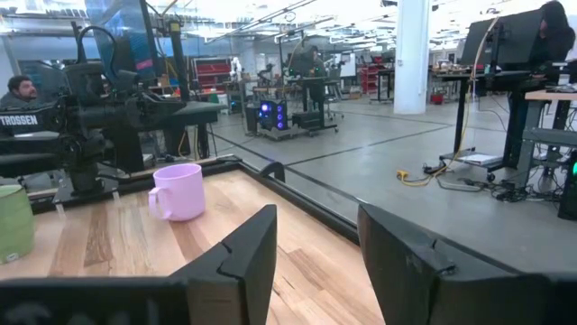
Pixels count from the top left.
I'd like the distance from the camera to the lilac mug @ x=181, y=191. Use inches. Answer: 20.5 inches
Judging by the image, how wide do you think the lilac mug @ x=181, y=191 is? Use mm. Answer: 97 millimetres
